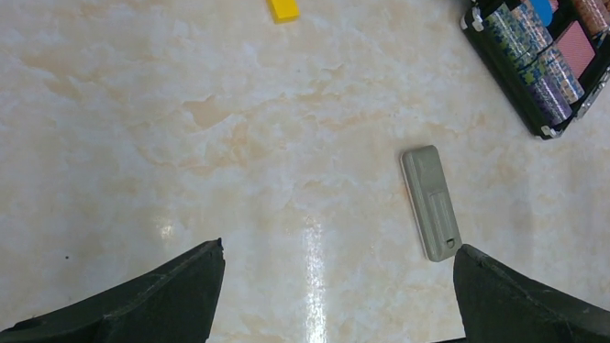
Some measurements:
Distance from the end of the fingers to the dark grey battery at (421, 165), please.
33.3 cm
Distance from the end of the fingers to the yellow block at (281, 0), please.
34.0 cm
